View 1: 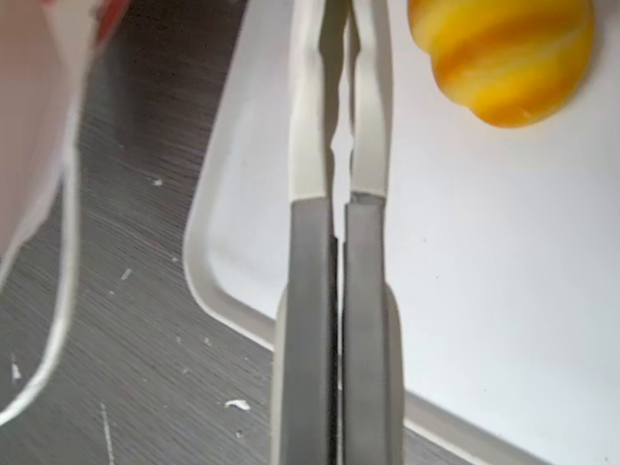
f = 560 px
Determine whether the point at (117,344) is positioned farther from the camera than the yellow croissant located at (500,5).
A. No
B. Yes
B
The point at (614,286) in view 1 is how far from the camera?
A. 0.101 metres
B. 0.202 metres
B
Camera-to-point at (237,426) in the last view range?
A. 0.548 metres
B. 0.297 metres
B
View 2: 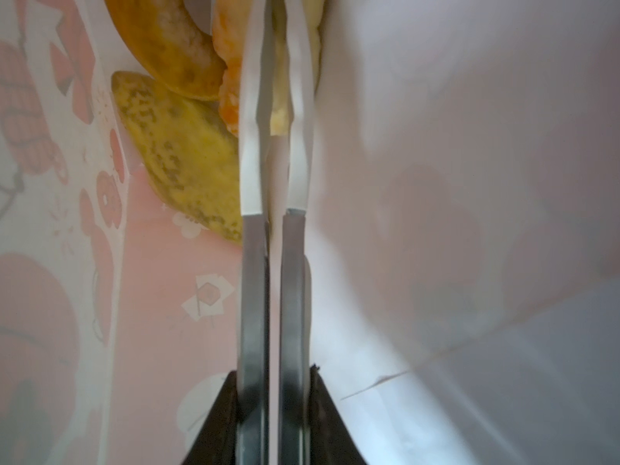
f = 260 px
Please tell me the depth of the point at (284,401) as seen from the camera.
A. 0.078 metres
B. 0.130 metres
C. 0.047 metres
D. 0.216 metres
A
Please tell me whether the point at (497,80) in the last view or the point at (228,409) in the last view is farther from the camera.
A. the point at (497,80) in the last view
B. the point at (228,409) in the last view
A
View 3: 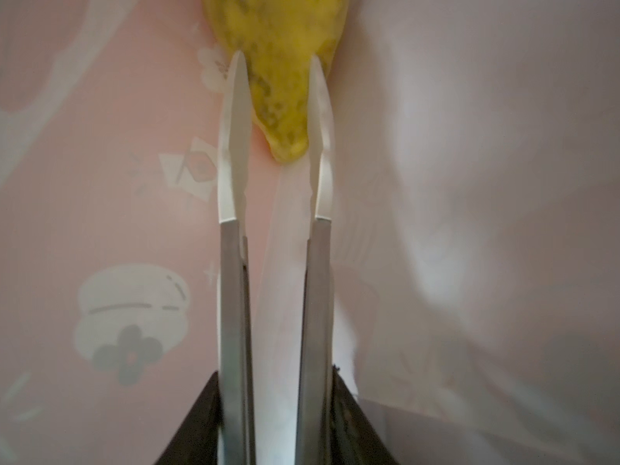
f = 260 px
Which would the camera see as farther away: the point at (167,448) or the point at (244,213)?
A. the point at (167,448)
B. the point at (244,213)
B
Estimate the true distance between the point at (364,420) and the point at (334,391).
0.016 metres
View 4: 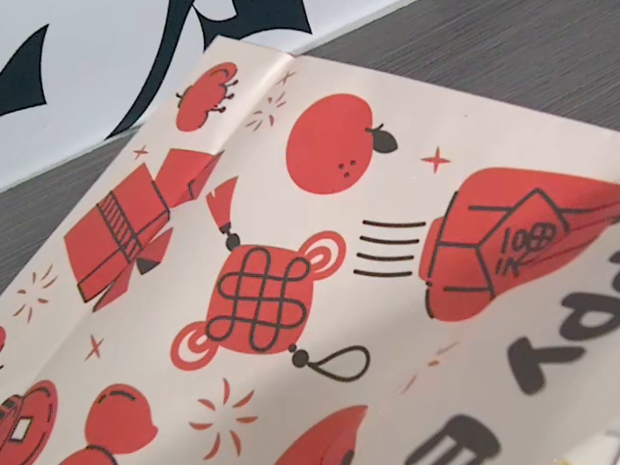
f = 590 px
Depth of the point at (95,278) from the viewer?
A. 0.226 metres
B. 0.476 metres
A
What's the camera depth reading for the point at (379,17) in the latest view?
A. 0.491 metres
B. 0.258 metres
A
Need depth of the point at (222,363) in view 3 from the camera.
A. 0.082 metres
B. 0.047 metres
A
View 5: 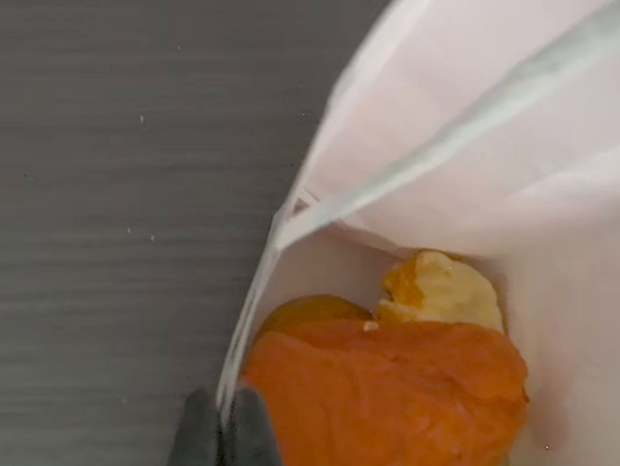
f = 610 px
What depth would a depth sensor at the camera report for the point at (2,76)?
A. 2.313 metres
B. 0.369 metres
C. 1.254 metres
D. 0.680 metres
B
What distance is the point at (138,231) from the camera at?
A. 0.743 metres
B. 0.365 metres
B
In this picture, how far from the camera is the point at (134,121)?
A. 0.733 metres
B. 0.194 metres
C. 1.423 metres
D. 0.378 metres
D
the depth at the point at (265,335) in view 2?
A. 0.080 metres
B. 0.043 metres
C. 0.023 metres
A
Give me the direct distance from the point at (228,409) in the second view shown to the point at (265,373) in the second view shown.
0.013 metres
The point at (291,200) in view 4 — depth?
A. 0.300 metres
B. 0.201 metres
B
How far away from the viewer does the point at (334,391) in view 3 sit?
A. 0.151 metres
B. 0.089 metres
B
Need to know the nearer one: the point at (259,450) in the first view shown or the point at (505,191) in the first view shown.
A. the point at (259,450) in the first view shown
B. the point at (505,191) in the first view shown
B
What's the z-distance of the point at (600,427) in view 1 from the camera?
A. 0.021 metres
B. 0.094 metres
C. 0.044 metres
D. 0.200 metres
D
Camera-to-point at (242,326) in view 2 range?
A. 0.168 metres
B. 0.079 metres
B
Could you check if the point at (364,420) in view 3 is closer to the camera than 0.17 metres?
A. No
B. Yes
B
